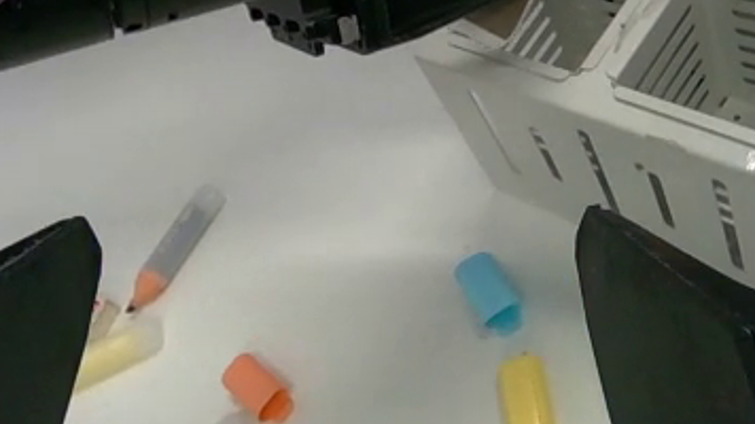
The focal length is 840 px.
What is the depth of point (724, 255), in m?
0.38
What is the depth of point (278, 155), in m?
0.60
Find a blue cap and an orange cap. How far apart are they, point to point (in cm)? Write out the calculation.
Blue cap: pixel (490, 293), depth ~ 44.7 cm
Orange cap: pixel (249, 382), depth ~ 47.9 cm
Difference in the image plane ~ 14.5 cm
Depth difference = 47.9 - 44.7 = 3.2 cm
Total distance = sqrt(difference in the image plane**2 + depth difference**2) = sqrt(14.5**2 + 3.2**2) = 14.8 cm
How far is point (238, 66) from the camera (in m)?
0.68
